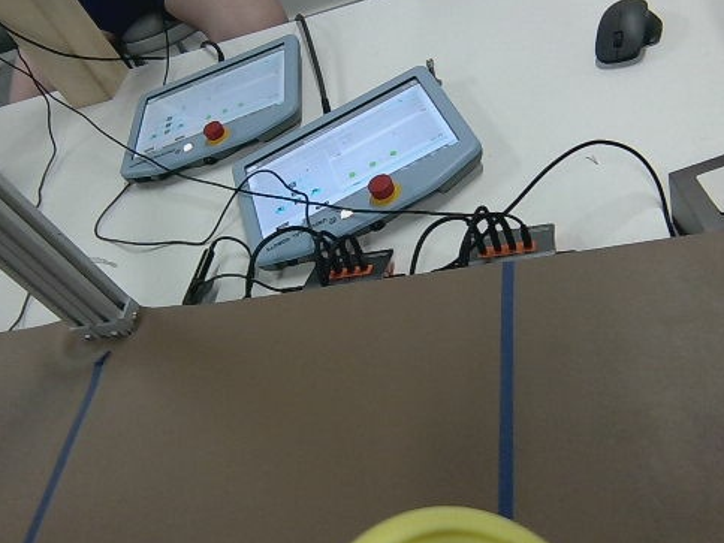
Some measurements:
### Is the distance from the camera to the spot at pixel <519, 246> smaller than the distance from the camera to the spot at pixel <702, 355>? True or false?
false

### Camera-wise, the spot at pixel <301, 495> or the spot at pixel <102, 148>, which is closer?
the spot at pixel <301, 495>

### I wonder if the spot at pixel <696, 448> is further away from the camera than the spot at pixel <403, 41>. True or false?
false

### What's the camera depth reading for the spot at pixel <646, 255> (mm)?
526 mm

